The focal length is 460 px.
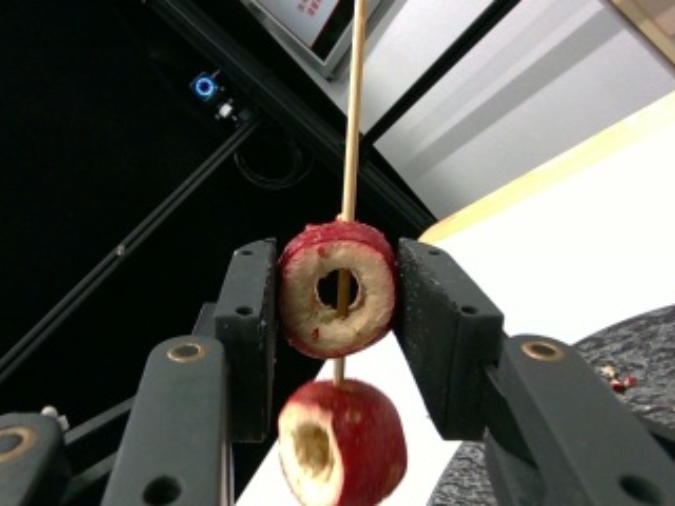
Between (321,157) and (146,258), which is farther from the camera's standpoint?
(321,157)

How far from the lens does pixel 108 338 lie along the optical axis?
1.14 m

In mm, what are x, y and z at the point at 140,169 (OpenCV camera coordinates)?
(-572, -242, 1282)

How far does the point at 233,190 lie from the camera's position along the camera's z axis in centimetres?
141.3

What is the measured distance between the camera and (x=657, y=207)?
28.2cm

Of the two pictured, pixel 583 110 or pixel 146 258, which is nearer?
pixel 146 258

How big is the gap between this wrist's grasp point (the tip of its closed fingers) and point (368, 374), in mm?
349

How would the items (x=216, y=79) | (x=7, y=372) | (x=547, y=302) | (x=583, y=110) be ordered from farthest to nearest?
(x=216, y=79) > (x=583, y=110) > (x=7, y=372) > (x=547, y=302)

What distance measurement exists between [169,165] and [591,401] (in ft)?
4.62

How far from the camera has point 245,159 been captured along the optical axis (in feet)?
4.79

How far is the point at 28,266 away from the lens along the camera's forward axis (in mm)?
1086

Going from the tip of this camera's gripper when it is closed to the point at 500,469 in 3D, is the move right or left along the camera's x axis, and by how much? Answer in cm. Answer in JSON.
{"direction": "right", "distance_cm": 2.5}

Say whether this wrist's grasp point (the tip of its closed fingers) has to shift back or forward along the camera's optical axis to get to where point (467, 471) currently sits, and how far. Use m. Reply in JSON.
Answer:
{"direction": "forward", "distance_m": 0.107}

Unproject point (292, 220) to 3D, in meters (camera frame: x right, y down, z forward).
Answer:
(-0.151, -0.107, 1.488)

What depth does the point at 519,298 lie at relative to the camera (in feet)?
1.08

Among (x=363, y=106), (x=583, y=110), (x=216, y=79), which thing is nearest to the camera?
(x=583, y=110)

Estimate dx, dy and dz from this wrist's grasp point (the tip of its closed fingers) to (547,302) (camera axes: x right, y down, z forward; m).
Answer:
(0.133, 0.023, 0.188)

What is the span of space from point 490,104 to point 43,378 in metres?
1.47

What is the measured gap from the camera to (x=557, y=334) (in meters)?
0.27

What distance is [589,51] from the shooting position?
49.11 inches

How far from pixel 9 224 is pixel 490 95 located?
55.45 inches

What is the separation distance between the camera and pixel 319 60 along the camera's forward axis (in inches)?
63.28

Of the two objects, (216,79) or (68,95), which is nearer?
(68,95)

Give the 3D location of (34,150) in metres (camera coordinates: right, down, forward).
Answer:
(-0.808, -0.274, 1.151)

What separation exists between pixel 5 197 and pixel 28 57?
1.359 feet

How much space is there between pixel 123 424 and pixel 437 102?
5.298 ft

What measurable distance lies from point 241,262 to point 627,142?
38.5 cm
